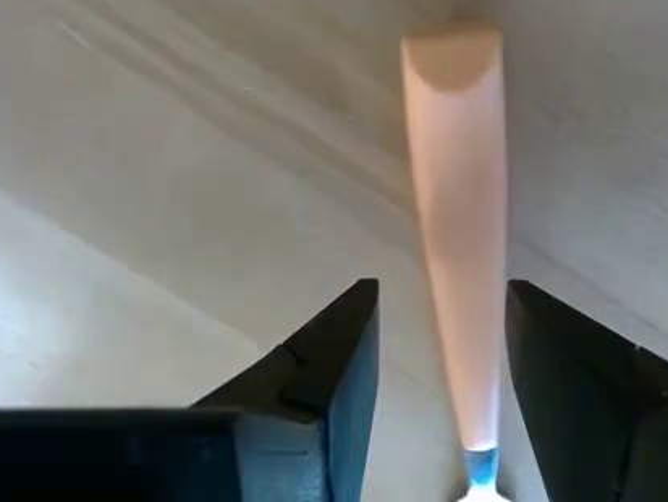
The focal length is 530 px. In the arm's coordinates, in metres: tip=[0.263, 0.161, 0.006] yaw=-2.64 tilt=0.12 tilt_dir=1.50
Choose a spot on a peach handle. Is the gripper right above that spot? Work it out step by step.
Peach handle: pixel (455, 211)
Where the gripper would land: (451, 284)
Error right in the image ≈ 0.000 m
Error up in the image ≈ 0.019 m
Image right, in the arm's axes = (cos(yaw), sin(yaw)) = (cos(-2.64), sin(-2.64)) = (-0.877, -0.481)
Image up, in the arm's axes = (-sin(yaw), cos(yaw)) = (0.481, -0.877)
Move = error right × image right + error up × image up = 0.000 × (-0.877, -0.481) + 0.019 × (0.481, -0.877) = (0.009, -0.017) m
New position = tip + move = (0.263, 0.161) + (0.009, -0.017) = (0.272, 0.144) m
Distance to move = √(0.009² + (-0.017)²) = 0.019 m
Lined up (within 0.02 m)? 0.019 < 0.02, so yes
